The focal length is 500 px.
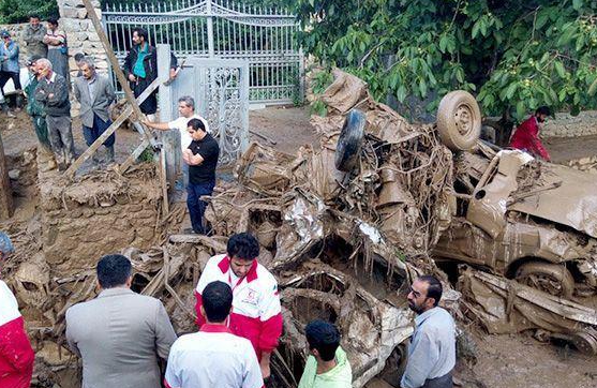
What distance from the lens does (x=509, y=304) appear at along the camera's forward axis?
18.8 feet

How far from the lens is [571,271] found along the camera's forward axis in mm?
5993

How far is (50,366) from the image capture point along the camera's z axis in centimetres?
455

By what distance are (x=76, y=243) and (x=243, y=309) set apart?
4.72 metres

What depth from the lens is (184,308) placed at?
420 centimetres

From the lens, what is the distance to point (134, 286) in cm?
458

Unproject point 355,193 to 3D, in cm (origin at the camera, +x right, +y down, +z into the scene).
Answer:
(60, -1, 533)

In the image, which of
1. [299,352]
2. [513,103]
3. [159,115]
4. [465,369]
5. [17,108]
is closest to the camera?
[299,352]

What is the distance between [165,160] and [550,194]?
5088 mm

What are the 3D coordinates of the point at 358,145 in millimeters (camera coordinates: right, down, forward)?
(600, -489, 5055)

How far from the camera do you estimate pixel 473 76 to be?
8.77 metres

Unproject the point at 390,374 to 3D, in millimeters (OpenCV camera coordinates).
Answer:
(854, 1674, 4707)

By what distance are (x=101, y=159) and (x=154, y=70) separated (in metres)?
1.71

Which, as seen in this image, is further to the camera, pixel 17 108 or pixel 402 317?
pixel 17 108

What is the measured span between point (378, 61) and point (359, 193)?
11.6 ft

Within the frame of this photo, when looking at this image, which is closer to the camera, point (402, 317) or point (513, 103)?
point (402, 317)

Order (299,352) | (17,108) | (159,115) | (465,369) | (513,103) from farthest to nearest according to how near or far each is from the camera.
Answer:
(17,108) → (159,115) → (513,103) → (465,369) → (299,352)

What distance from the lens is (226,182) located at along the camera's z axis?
6959 millimetres

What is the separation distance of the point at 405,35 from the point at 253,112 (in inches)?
241

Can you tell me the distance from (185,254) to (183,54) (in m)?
9.08

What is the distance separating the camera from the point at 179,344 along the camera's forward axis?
263 centimetres

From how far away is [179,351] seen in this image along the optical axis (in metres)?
2.62
